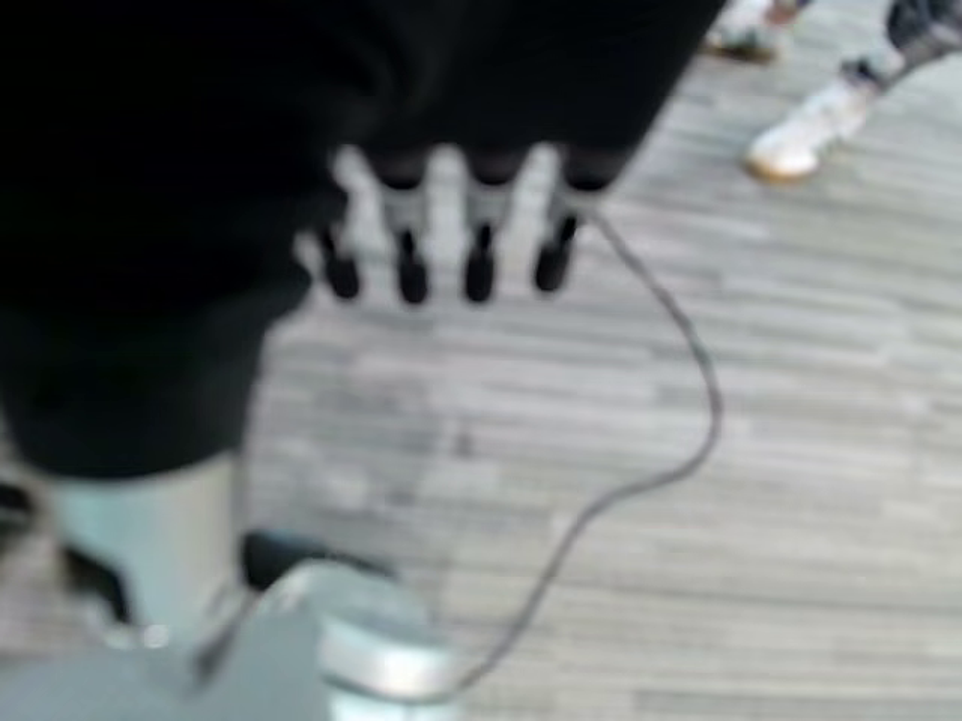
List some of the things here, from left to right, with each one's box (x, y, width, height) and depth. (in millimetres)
- white sneaker: [703, 0, 85, 63], 1030 mm
- white sneaker: [746, 78, 133, 104], 898 mm

